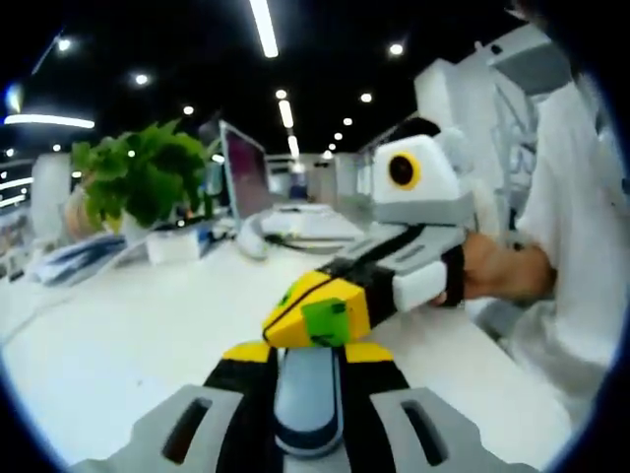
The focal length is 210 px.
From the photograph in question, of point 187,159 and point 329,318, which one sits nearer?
point 329,318

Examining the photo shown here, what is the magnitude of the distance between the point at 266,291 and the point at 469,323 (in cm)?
19.7

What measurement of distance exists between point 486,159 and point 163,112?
17.373ft

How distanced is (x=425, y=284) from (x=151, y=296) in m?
0.26

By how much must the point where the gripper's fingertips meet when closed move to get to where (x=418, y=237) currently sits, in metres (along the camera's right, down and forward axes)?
(0.071, -0.055, 0.004)

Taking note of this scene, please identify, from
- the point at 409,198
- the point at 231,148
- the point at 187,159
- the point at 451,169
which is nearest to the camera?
the point at 451,169

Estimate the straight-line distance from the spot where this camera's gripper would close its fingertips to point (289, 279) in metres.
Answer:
0.12

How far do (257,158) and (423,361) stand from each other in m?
0.66

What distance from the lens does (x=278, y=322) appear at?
3.76 inches

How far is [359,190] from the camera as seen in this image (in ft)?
19.00

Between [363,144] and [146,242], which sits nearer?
[146,242]

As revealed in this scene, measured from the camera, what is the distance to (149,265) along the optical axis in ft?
0.90

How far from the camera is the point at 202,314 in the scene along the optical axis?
16.0cm

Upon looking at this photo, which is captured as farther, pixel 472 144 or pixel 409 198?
pixel 472 144

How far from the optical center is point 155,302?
0.555ft

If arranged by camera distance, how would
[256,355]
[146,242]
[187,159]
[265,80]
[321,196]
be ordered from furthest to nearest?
[321,196]
[265,80]
[187,159]
[146,242]
[256,355]

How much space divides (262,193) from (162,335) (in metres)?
0.55

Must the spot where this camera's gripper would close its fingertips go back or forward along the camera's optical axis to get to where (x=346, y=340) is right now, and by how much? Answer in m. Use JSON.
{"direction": "back", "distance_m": 0.030}

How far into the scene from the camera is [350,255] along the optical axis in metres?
0.14

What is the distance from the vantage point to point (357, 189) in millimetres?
5826

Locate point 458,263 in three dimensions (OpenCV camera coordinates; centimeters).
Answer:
(9.2, 1.2, 11.3)

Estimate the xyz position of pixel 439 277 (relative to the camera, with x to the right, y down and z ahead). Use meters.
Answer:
(0.069, 0.018, 0.101)

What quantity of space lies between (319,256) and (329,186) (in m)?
5.93

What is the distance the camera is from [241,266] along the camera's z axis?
0.932 ft

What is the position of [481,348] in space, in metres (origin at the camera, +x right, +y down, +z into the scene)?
(0.119, 0.074, 0.101)

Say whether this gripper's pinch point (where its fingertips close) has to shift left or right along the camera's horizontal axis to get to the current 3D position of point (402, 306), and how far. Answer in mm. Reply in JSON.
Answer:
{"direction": "right", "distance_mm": 48}

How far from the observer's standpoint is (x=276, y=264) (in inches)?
11.54
